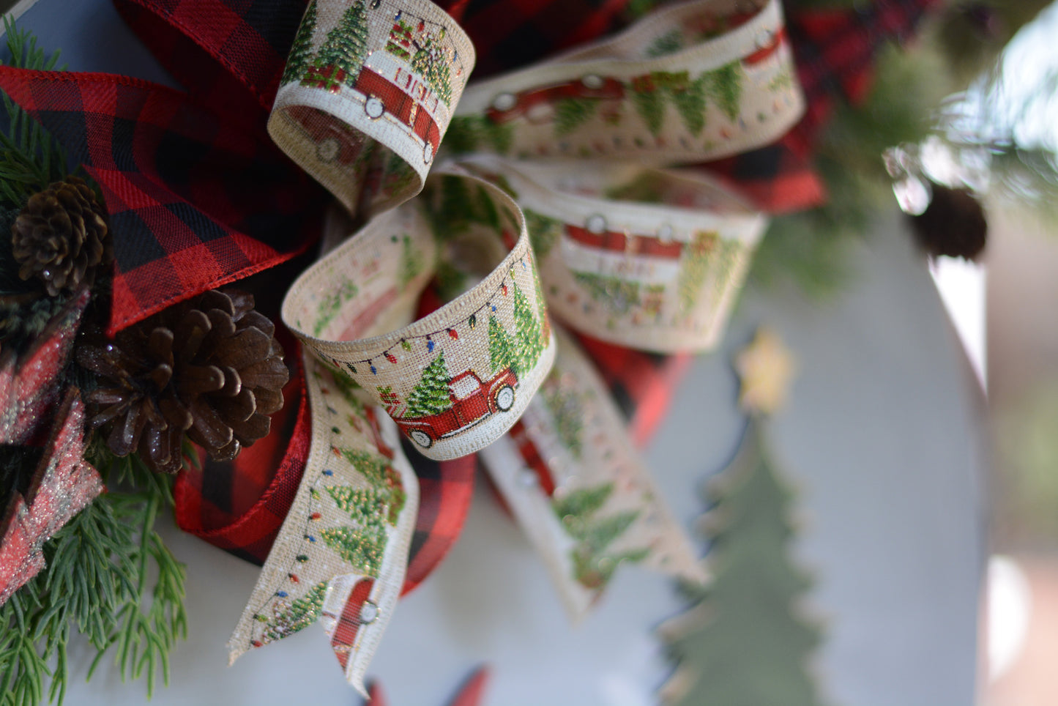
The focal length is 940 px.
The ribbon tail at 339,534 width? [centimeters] Best guess: 4.3 cm.
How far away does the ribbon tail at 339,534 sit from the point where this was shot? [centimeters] About 31.8 cm.
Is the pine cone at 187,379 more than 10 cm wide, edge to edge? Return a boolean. false
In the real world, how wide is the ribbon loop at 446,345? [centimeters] Close to 8.1 cm.
